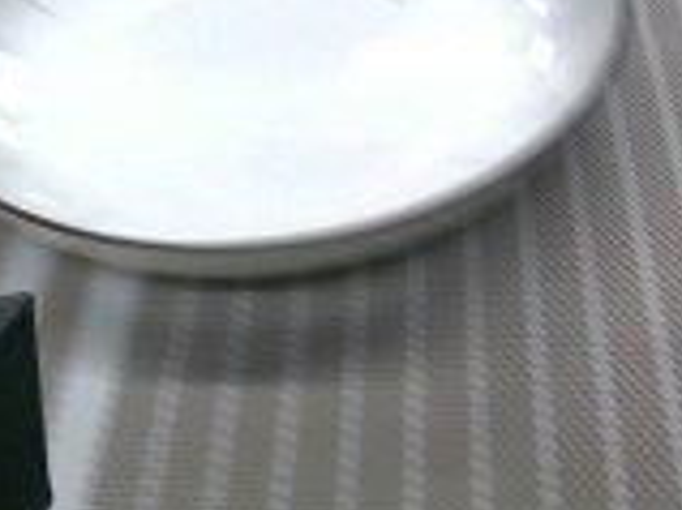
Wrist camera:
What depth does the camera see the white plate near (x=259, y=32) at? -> The camera is 10.5 in from the white plate near (x=259, y=32).
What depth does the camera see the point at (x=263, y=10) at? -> The camera is 10.7 in from the point at (x=263, y=10).
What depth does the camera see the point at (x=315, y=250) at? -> The camera is 7.1 in from the point at (x=315, y=250).
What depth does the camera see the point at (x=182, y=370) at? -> The camera is 7.7 in from the point at (x=182, y=370).
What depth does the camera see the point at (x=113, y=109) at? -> The camera is 9.8 in from the point at (x=113, y=109).
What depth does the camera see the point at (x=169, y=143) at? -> The camera is 9.4 in from the point at (x=169, y=143).
